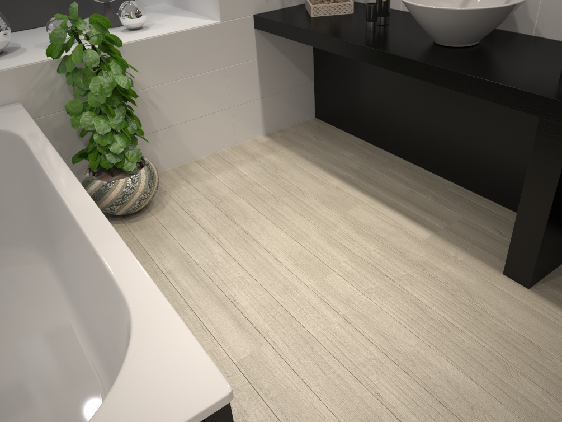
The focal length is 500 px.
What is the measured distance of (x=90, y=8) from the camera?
10.8 feet

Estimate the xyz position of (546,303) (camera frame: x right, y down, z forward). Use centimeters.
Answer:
(111, 39, 208)

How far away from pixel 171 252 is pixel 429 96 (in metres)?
1.67

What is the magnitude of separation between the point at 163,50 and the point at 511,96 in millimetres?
1933

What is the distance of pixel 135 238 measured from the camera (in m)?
2.64

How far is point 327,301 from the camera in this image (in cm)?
217

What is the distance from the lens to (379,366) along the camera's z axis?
6.15ft

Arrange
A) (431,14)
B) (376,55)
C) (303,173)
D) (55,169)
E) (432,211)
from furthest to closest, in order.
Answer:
(303,173) → (432,211) → (376,55) → (431,14) → (55,169)

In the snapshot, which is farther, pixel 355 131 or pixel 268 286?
pixel 355 131

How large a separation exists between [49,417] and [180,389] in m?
0.97

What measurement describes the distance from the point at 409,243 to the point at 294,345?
840mm

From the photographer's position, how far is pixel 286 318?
210cm

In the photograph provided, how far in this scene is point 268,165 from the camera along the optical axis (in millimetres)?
3213

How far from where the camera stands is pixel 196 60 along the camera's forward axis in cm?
303

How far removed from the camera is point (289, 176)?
3088mm

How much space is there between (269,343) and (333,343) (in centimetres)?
25

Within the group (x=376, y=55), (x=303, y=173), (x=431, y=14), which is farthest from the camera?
(x=303, y=173)

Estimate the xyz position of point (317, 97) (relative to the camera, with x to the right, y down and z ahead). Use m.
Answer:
(0.28, -0.85, 3.68)

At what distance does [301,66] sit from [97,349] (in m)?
2.39

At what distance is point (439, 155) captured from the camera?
290cm

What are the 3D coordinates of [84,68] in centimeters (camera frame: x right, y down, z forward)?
(-95, -69, 239)

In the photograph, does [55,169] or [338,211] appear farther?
[338,211]

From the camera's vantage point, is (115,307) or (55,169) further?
(55,169)
